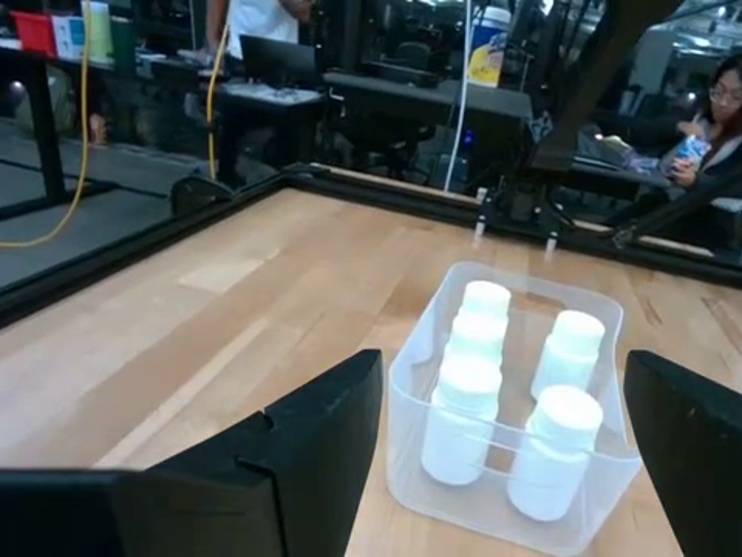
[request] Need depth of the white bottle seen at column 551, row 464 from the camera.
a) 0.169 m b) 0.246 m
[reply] b
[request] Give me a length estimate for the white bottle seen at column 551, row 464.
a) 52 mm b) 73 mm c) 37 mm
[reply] b
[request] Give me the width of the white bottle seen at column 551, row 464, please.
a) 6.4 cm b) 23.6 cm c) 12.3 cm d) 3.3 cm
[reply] d
